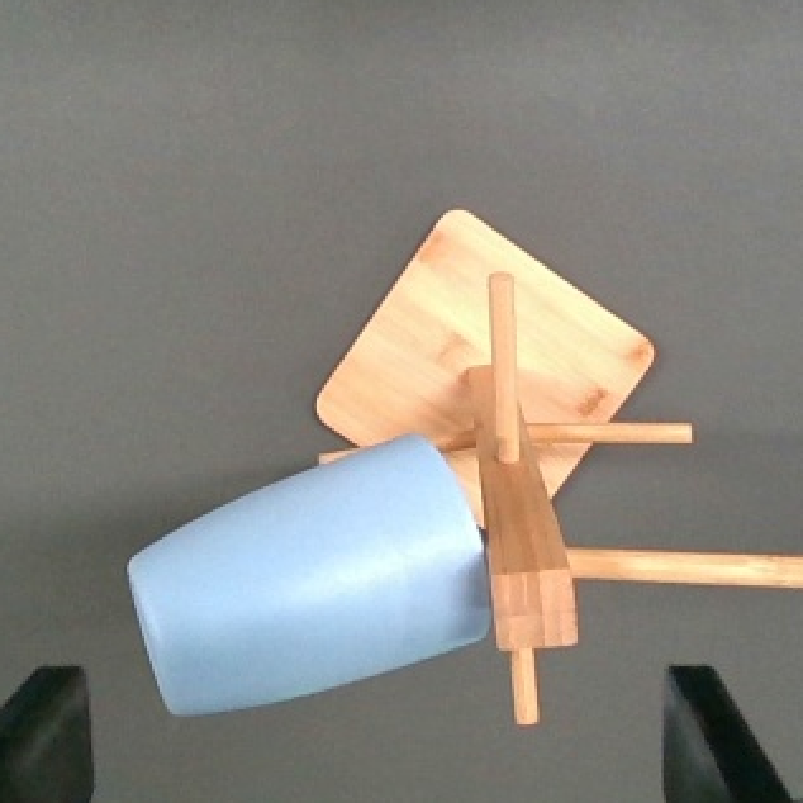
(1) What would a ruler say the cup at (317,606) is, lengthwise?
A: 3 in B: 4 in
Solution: B
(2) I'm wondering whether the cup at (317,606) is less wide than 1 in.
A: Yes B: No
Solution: B
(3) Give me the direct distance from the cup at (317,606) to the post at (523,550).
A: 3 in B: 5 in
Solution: A
